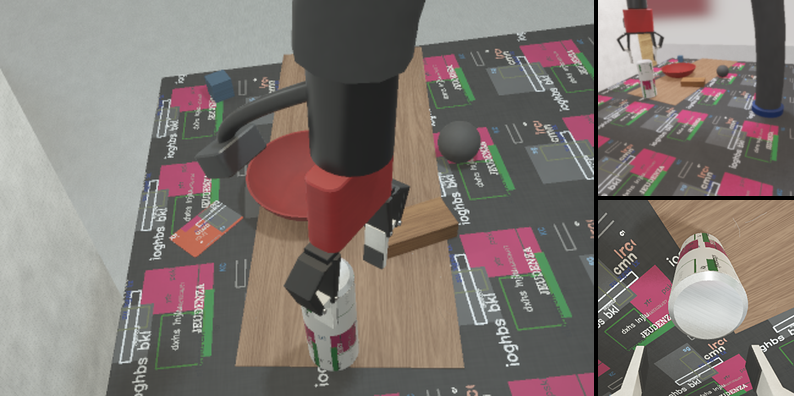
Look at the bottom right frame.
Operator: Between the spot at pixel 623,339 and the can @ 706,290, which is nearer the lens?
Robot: the can @ 706,290
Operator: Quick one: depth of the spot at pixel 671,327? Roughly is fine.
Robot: 30 cm
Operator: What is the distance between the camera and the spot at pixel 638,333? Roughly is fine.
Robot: 31 cm
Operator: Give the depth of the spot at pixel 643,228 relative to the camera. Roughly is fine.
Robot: 23 cm
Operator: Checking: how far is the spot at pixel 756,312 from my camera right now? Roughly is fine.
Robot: 29 cm
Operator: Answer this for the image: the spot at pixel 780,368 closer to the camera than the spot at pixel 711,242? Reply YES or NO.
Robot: NO
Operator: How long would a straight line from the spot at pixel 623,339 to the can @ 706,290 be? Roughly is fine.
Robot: 24 cm
